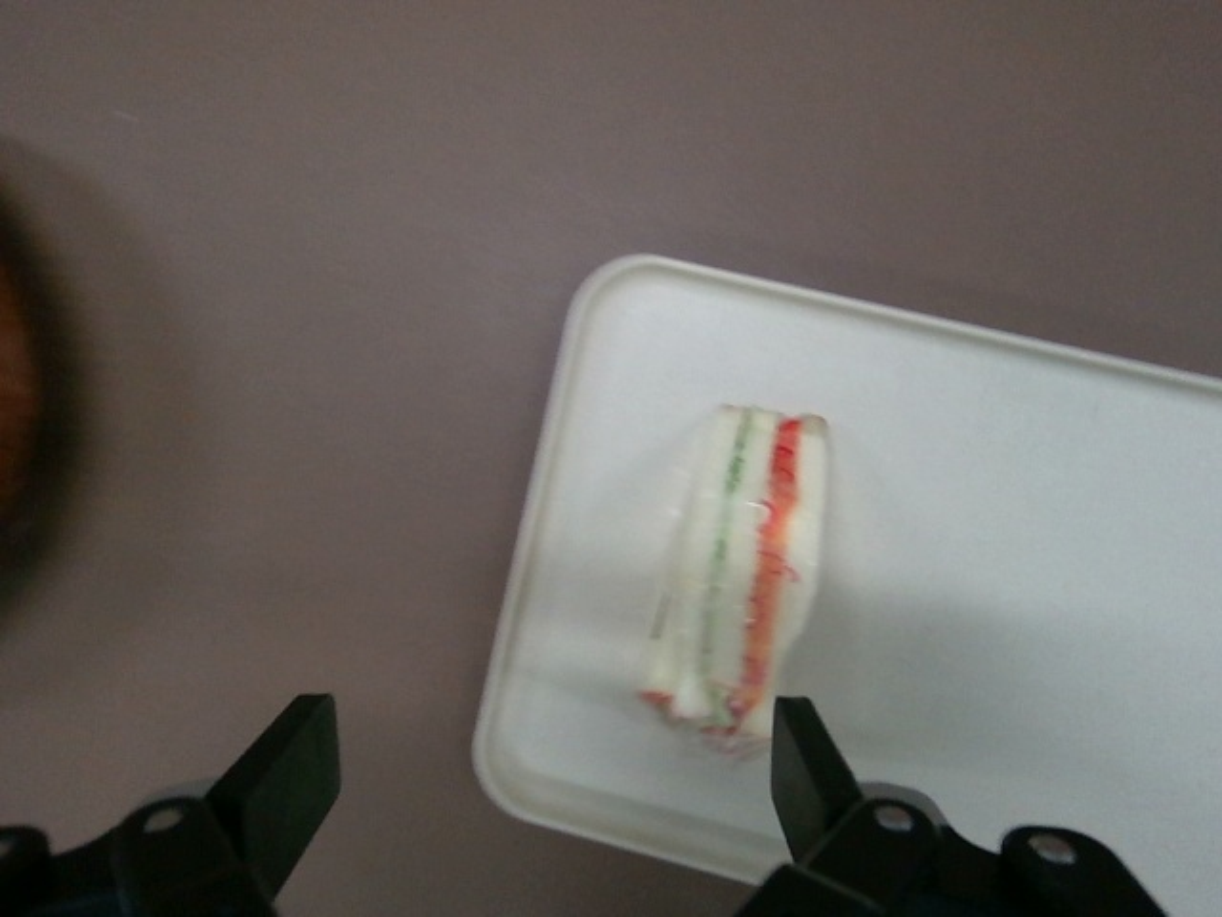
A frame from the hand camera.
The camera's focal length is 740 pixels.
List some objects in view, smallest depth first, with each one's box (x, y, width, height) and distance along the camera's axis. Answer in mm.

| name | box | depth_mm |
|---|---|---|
| wrapped sandwich | [642, 407, 185, 340] | 268 |
| white plastic tray | [475, 258, 747, 659] | 325 |
| brown round object | [0, 262, 40, 258] | 342 |

